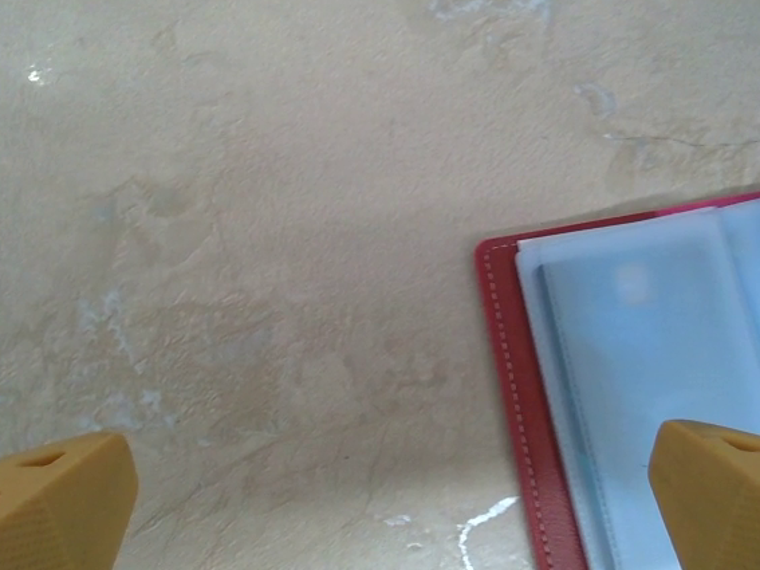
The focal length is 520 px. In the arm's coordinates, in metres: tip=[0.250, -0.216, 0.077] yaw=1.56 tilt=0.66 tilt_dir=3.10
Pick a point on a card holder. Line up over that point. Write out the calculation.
Card holder: at (665, 318)
Spot straight below the gripper: (379, 416)
Error right in the picture ≈ 0.083 m
Error up in the picture ≈ 0.029 m
Picture right, in the arm's axes = (cos(yaw), sin(yaw)) = (cos(1.56), sin(1.56)) = (0.011, 1.000)
Picture up, in the arm's axes = (-sin(yaw), cos(yaw)) = (-1.000, 0.011)
Move = error right * picture right + error up * picture up = 0.083 * (0.011, 1.000) + 0.029 * (-1.000, 0.011) = (-0.028, 0.083) m
Target = tip + move = (0.250, -0.216) + (-0.028, 0.083) = (0.222, -0.133) m
Distance to move = sqrt((-0.028)^2 + 0.083^2) = 0.088 m
Lined up before moving (within 0.02 m)? 0.088 >= 0.02, so no
